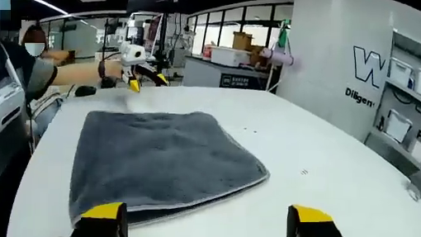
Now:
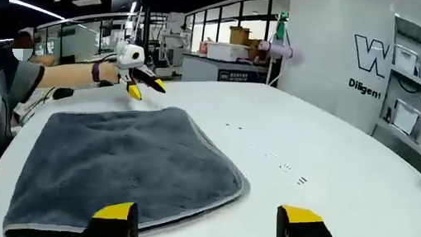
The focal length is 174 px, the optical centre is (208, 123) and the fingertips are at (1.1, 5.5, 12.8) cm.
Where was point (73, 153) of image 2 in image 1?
[122, 148]
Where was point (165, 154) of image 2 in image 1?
[206, 150]
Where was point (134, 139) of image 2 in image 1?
[180, 138]
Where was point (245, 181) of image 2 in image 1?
[267, 170]
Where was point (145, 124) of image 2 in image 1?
[183, 125]
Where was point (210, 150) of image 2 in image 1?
[237, 147]
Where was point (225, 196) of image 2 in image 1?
[252, 180]
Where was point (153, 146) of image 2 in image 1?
[196, 144]
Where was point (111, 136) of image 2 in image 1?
[156, 135]
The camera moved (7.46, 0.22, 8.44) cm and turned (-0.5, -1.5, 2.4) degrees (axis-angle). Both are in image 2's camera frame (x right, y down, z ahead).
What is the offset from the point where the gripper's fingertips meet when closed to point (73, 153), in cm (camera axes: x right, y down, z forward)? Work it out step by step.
In image 1: (122, 148)
Lens distortion: too large to triangulate
Depth by eye ~ 22.3 cm
Right of the camera ~ -22.4 cm
Down from the camera ~ 4.9 cm
Offset = (right, down, depth) - fingertips = (-22.4, 4.9, 22.3) - (1.1, 5.5, 12.8) = (-23.5, -0.6, 9.5) cm
Between the fingers? no
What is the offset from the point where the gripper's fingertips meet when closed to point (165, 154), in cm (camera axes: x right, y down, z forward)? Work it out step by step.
In image 1: (206, 150)
Lens distortion: small
Without the rotation = (206, 150) rotated by (0.5, 1.5, -2.4) degrees = (212, 148)
Parallax in x = 212 - 165 = 47 px
Pixels from centre = 212 - 208 = 4 px
Depth = (focal length * move right - pixels from centre * move ahead) / parallax = (174 * 7.46 - 4 * 8.44) / 47 = (1298.04 - 33.76) / 47 = 1264.28 / 47 = 26.9 cm
Right of the camera ~ -6.9 cm
Down from the camera ~ 5.0 cm
Offset = (right, down, depth) - fingertips = (-6.9, 5.0, 26.9) - (1.1, 5.5, 12.8) = (-8.0, -0.5, 14.1) cm
Between the fingers? no
